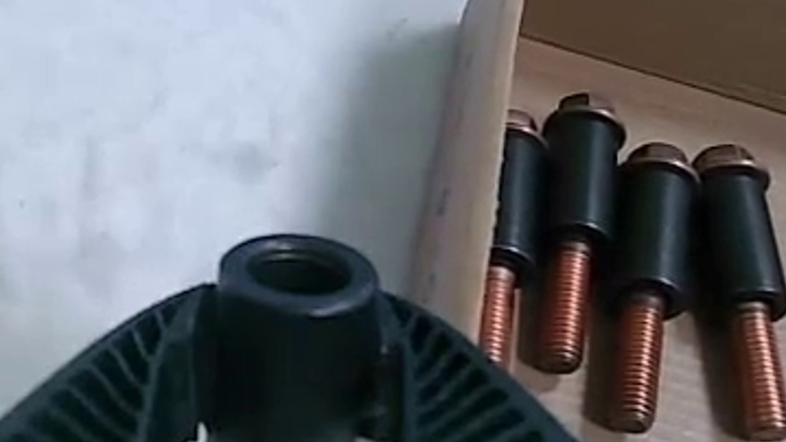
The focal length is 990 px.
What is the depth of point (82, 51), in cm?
25.3
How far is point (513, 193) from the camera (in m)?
0.232
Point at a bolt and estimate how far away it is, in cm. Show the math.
Position in the image: (749, 274)
Edge pixels: (728, 146), (776, 439)
Size in the image = sqrt((776 - 728)^2 + (439 - 146)^2) = 297 px
Physical size ≈ 7.4 cm
Depth = focal length * physical size / size in the image = 990 * 7.4 / 297 = 24.7 cm
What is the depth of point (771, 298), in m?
0.228
